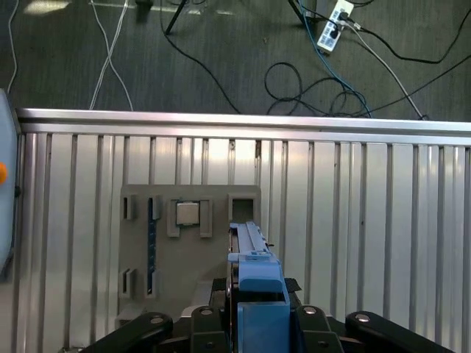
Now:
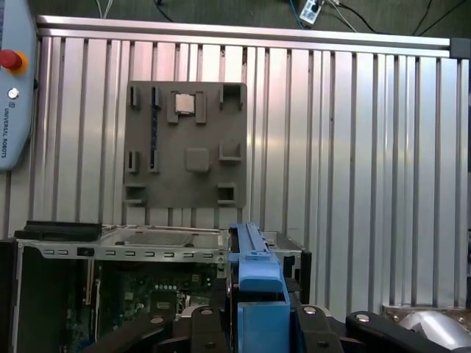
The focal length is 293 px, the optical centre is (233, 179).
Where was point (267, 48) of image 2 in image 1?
[285, 140]
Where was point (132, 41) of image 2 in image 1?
[126, 136]
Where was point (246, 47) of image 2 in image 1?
[260, 140]
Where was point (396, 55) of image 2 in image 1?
[441, 145]
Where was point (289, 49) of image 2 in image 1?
[311, 141]
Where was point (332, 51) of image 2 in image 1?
[363, 143]
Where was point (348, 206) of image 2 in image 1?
hidden
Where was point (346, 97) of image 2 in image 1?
[381, 197]
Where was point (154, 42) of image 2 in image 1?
[152, 136]
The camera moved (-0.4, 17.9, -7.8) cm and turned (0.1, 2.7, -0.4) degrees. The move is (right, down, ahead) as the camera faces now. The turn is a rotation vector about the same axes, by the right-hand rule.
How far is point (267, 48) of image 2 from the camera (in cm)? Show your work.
Same point in image 1: (285, 140)
Lens distortion: small
Without the rotation = (285, 140) rotated by (-0.1, -2.7, 0.4) degrees = (271, 141)
Disparity in y = 141 - 48 = 93 px
Pixels from centre = 141 - 179 = -38 px
Depth = (focal length · move down - pixels from centre · move ahead) / disparity = (293 · 17.9 - (-38) · (-7.8)) / 93 = (5244.7 - 296.4) / 93 = 4948.3 / 93 = 53.2 cm
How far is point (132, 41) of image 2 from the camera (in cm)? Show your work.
Same point in image 1: (126, 136)
Lens distortion: small
Without the rotation = (126, 136) rotated by (-0.1, -2.7, 0.4) degrees = (110, 135)
Disparity in y = 135 - 41 = 94 px
Pixels from centre = 135 - 179 = -44 px
Depth = (focal length · move down - pixels from centre · move ahead) / disparity = (293 · 17.9 - (-44) · (-7.8)) / 94 = (5244.7 - 343.2) / 94 = 4901.5 / 94 = 52.1 cm
